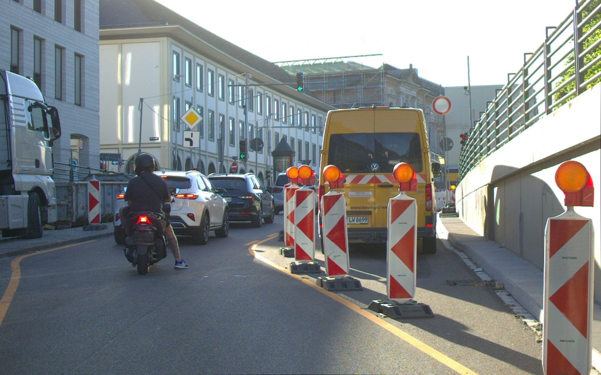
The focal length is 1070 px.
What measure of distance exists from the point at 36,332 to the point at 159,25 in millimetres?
58554

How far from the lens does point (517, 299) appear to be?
40.1ft

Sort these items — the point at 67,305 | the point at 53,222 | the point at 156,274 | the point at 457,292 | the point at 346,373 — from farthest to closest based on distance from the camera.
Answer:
the point at 53,222 > the point at 156,274 > the point at 457,292 > the point at 67,305 > the point at 346,373

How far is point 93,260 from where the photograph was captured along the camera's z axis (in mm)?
17420

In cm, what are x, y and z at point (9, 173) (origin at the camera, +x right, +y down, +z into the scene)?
(-591, -20, 2194)

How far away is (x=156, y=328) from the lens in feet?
33.2

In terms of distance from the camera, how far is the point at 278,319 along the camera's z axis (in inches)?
420

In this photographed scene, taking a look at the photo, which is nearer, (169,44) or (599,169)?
(599,169)

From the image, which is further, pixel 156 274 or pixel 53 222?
pixel 53 222

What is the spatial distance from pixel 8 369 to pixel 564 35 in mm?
9055

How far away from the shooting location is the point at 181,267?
15.9 meters

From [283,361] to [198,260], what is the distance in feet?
30.5

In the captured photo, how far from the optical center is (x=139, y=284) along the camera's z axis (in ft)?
45.4

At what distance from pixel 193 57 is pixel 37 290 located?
191 feet

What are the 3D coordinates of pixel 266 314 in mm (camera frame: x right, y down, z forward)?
(-331, 1357, 11190)

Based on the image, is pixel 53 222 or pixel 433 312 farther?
pixel 53 222

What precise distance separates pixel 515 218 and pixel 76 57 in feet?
123

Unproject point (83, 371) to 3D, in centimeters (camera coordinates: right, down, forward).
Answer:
(-159, 138, 794)

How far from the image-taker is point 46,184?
73.4 ft

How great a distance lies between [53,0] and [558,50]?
39.4 metres

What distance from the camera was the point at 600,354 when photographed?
26.9ft

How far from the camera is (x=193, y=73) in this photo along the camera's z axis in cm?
7039

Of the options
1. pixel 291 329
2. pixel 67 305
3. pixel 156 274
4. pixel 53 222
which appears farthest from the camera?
pixel 53 222
